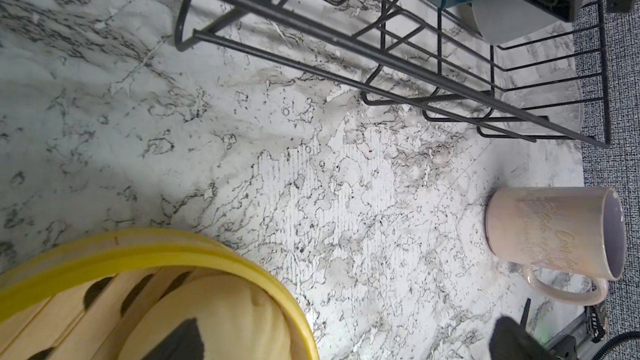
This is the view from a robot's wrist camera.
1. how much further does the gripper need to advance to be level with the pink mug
19.3 cm
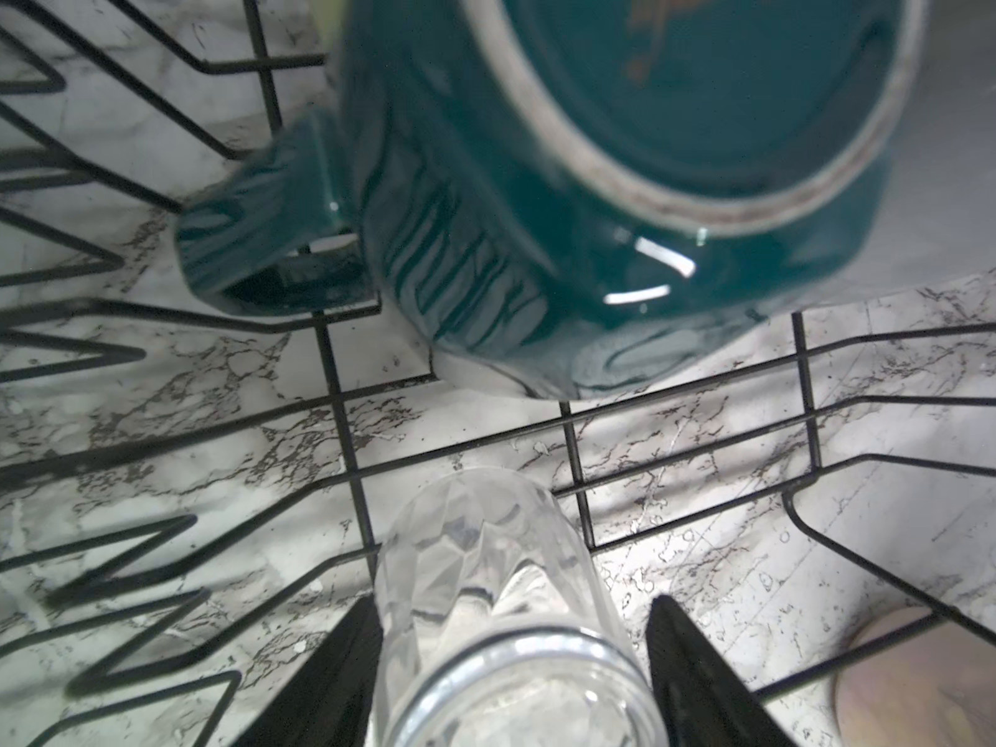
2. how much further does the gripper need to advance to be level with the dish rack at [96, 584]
4.6 cm
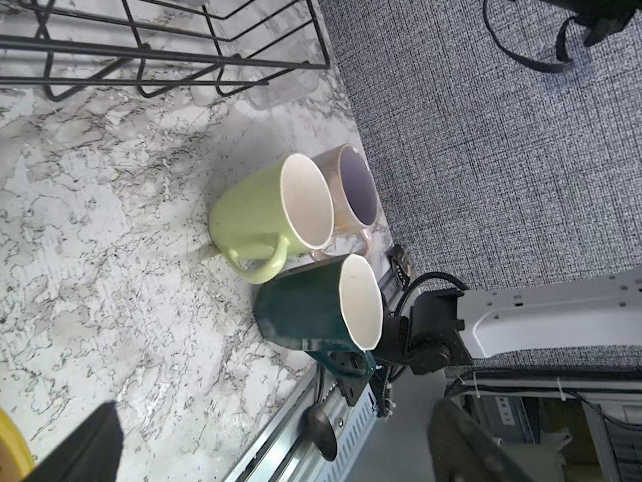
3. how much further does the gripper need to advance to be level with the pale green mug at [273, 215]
20.7 cm
